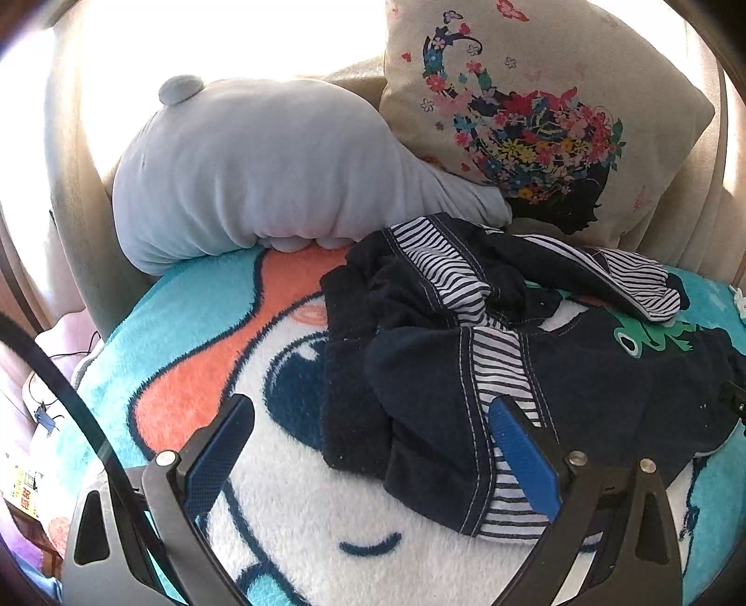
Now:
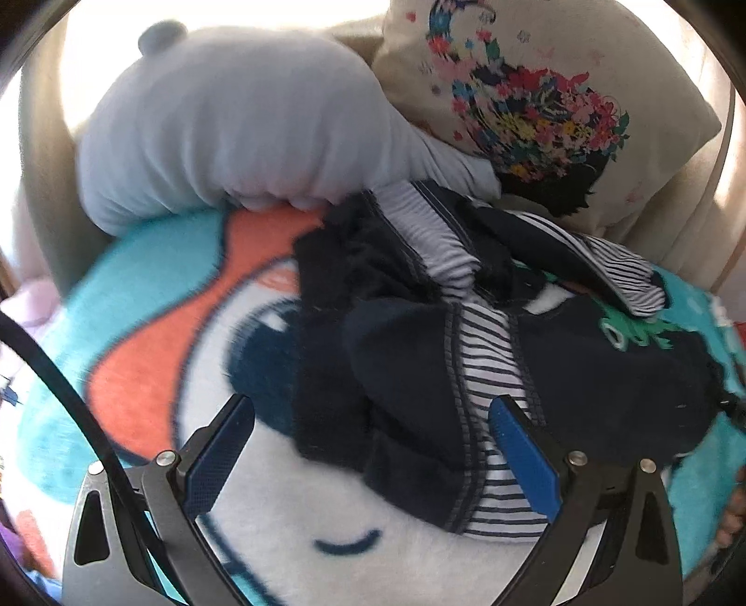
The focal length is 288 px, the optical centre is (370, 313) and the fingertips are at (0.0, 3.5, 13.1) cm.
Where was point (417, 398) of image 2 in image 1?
[432, 412]
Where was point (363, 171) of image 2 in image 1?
[381, 210]
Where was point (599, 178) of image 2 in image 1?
[603, 189]
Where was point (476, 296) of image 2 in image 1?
[490, 319]
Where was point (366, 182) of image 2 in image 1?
[385, 221]
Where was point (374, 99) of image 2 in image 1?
[383, 141]
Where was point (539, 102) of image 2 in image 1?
[534, 125]
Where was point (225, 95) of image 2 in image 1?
[247, 147]
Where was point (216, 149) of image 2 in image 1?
[245, 197]
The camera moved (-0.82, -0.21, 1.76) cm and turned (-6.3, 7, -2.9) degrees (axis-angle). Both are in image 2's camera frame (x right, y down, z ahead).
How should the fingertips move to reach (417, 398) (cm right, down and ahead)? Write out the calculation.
Same point in image 1: (432, 412)
Lens distortion: small
Without the rotation = (432, 412) rotated by (6.3, -7, 2.9) degrees = (391, 378)
Parallax in x = 391 - 417 = -26 px
Pixels from centre = 391 - 370 = 21 px
Depth = (focal length · move right - pixels from centre · move ahead) / parallax = (288 · (-0.82) - 21 · 1.76) / (-26) = (-236.16 - 36.96) / (-26) = -273.12 / (-26) = 10.5 cm
Right of the camera = (x - centre x) · depth / focal length = (417 - 370) · 10.5 / 288 = 1.7 cm
Down from the camera = (y - centre y) · depth / focal length = (398 - 313) · 10.5 / 288 = 3.1 cm
From the fingertips = (right, down, depth) - fingertips = (1.7, 3.1, 10.5) - (0.0, 3.5, 13.1) = (1.7, -0.4, -2.6) cm
Would closing now pinch that exact spot? yes
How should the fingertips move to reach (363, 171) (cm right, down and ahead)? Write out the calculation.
Same point in image 1: (381, 210)
Lens distortion: too large to triangulate
Depth ≈ 21.0 cm
Right of the camera ≈ -0.6 cm
Down from the camera ≈ -11.4 cm
From the fingertips = (right, down, depth) - fingertips = (-0.6, -11.4, 21.0) - (0.0, 3.5, 13.1) = (-0.6, -14.9, 7.9) cm
Would closing now pinch that exact spot? no
